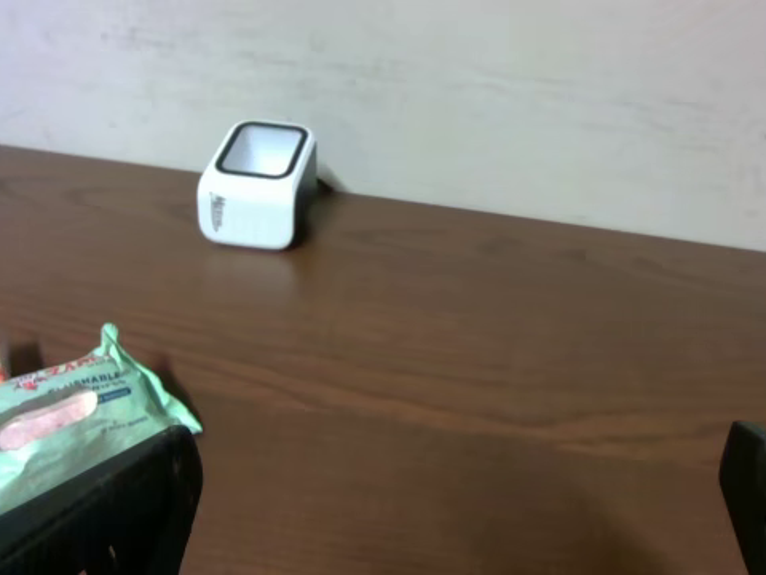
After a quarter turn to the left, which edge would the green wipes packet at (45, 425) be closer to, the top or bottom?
Bottom
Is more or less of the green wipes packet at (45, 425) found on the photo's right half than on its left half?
Less
